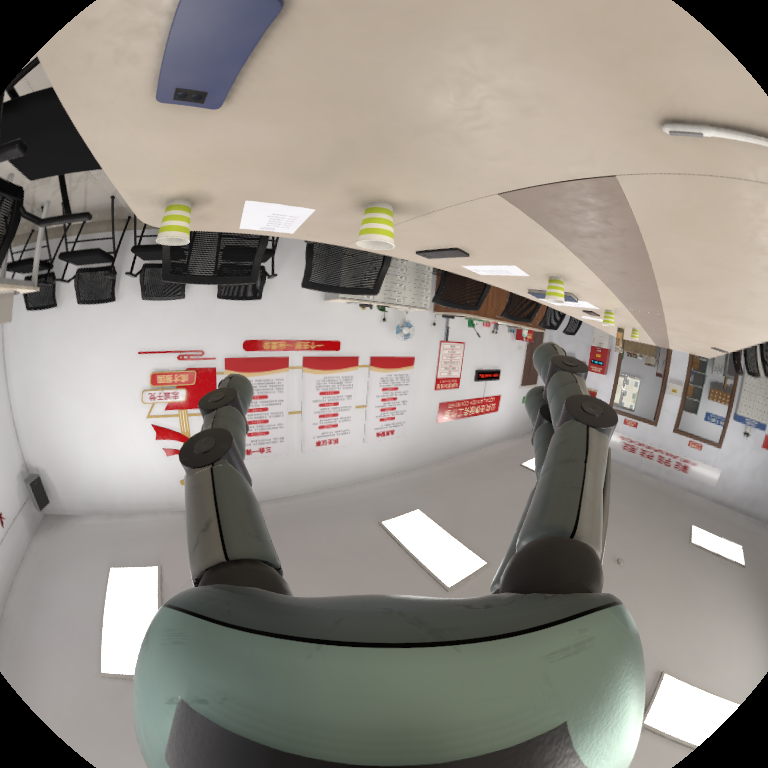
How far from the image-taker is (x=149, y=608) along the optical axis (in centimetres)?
125.7

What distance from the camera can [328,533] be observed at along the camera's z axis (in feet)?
9.186

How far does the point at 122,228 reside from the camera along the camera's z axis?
1.672 meters

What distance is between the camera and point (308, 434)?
331.8 centimetres

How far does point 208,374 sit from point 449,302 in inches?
92.86

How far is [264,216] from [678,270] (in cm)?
95.9

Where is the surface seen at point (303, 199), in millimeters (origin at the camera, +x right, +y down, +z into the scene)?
(-152, -349, 456)

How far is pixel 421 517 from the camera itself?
317.7 centimetres

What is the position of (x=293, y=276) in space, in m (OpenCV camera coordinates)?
(-0.957, -1.136, 2.815)

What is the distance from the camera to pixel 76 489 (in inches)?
70.05

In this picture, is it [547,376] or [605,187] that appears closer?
[547,376]

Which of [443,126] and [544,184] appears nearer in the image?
[443,126]

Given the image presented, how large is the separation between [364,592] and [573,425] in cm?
270.1

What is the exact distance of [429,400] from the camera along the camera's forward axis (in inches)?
168.74

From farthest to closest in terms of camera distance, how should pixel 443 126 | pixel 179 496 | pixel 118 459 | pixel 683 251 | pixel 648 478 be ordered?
pixel 648 478 > pixel 179 496 > pixel 118 459 > pixel 683 251 > pixel 443 126

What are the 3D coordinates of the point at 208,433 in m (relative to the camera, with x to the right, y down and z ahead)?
(-0.059, 0.017, 0.083)

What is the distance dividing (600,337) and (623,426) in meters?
1.935

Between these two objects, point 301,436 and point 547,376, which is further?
point 301,436

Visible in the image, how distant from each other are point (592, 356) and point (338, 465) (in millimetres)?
5344

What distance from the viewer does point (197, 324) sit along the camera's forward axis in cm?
239.1

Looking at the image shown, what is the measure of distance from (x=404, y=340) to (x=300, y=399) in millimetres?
1550

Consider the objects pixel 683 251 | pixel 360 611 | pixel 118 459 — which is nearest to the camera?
pixel 360 611

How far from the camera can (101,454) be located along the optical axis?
1.974m
